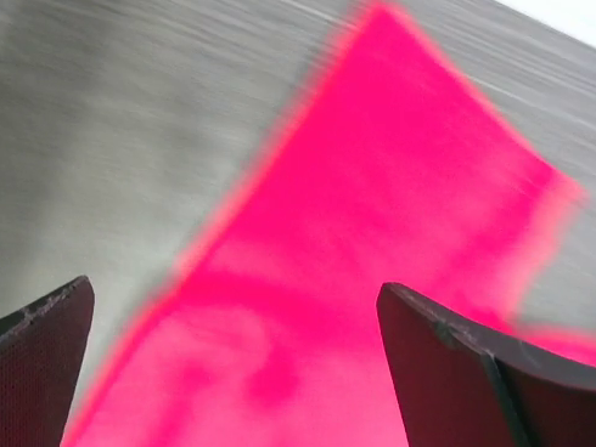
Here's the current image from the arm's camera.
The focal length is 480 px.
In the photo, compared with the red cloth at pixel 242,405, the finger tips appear higher.
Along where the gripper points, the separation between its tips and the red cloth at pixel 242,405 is 0.016 m.
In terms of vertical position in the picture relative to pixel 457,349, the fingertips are further up.
